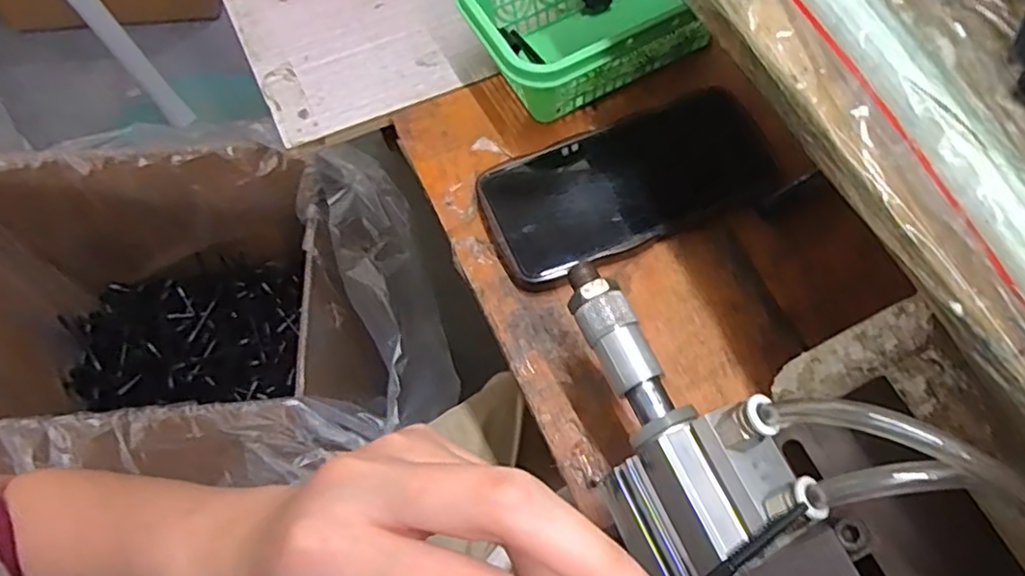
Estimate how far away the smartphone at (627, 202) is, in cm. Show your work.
Edges: (491, 242), (759, 130)
Actual span across the view ≈ 16.9 cm
Span in pixels = √((759 − 491)² + (242 − 130)²) = 290 px
Focal length ≈ 640 px
Depth = focal length × actual span ÷ span in pixels = 640 × 16.9 ÷ 290 = 37.3 cm
